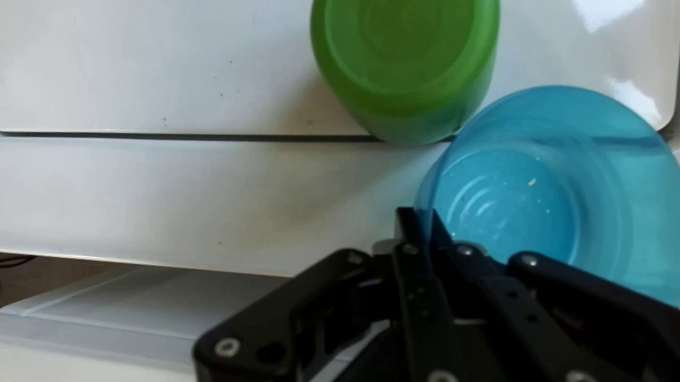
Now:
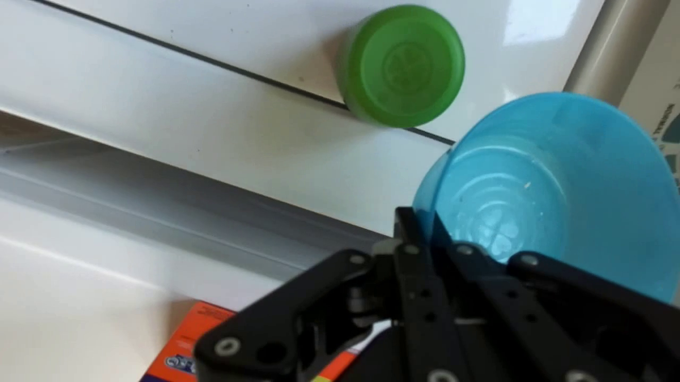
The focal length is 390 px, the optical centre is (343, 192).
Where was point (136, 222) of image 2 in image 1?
[179, 346]
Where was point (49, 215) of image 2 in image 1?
[89, 358]
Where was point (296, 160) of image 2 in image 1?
[332, 223]
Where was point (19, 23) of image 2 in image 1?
[34, 162]
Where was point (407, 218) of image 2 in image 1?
on the gripper
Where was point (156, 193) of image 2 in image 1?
[209, 305]
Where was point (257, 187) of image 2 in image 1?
[294, 270]
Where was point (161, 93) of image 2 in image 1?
[168, 189]
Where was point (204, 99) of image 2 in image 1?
[212, 182]
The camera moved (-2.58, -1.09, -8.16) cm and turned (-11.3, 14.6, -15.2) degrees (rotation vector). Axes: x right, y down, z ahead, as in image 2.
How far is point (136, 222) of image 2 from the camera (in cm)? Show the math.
In image 1: (179, 346)
Lens distortion: small
With the camera's turn undone = (179, 346) rotated by (11.3, -14.6, 15.2) degrees = (27, 214)
Shift in x = 27 - 136 = -109 px
Pixels from centre = 27 - 343 = -316 px
Depth = (focal length * move right - pixels from centre * move ahead) / shift = (390 * (-2.58) - (-316) * (-8.16)) / (-109) = (-1006.2 - 2578.56) / (-109) = -3584.76 / (-109) = 32.9 cm
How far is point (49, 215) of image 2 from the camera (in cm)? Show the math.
In image 1: (89, 358)
Lens distortion: small
With the camera's turn undone = (89, 358) rotated by (11.3, -14.6, 15.2) degrees = (-99, 204)
Shift in x = -99 - 49 = -148 px
Pixels from centre = -99 - 343 = -442 px
Depth = (focal length * move right - pixels from centre * move ahead) / shift = (390 * (-2.58) - (-442) * (-8.16)) / (-148) = (-1006.2 - 3606.72) / (-148) = -4612.92 / (-148) = 31.2 cm
